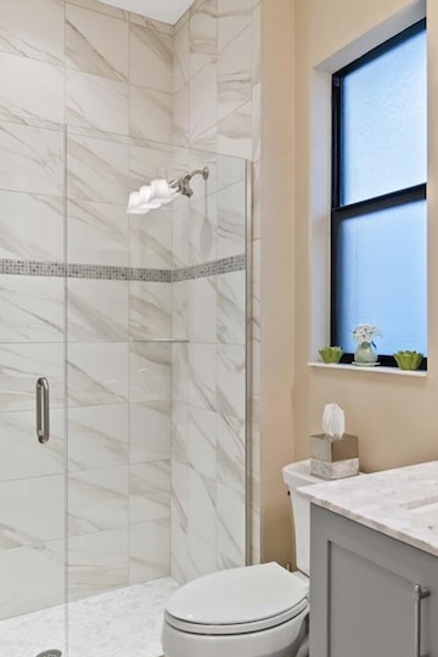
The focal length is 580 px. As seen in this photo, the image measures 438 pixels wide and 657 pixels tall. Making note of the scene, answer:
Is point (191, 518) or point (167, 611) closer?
point (167, 611)

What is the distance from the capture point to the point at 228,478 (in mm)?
2429

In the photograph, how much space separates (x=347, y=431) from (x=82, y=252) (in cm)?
127

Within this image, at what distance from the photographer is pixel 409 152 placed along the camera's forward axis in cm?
196

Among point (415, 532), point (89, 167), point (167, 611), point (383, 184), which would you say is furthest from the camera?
point (89, 167)

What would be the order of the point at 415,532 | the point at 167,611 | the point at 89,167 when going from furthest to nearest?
the point at 89,167 > the point at 167,611 > the point at 415,532

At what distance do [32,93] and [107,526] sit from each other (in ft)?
6.42

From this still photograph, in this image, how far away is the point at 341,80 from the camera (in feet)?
7.51

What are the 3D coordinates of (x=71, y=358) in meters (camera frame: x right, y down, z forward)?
(-0.61, 0.13, 2.49)

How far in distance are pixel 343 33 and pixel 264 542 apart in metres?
1.92

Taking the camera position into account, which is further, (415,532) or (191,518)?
(191,518)

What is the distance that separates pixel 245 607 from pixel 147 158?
178cm

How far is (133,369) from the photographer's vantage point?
2592 millimetres

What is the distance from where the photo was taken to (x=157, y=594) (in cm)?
263

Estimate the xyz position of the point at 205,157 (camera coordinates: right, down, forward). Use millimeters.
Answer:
(-52, -713, 2479)

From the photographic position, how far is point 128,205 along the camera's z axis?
247 cm

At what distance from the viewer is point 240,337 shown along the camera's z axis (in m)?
2.37

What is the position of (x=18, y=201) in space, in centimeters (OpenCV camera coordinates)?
(-85, -54, 261)

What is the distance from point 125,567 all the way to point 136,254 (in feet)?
4.54

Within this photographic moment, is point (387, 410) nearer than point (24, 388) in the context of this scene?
Yes

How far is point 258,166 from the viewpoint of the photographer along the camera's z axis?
2309 millimetres

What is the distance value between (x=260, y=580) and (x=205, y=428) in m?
0.86

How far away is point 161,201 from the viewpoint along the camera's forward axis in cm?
250
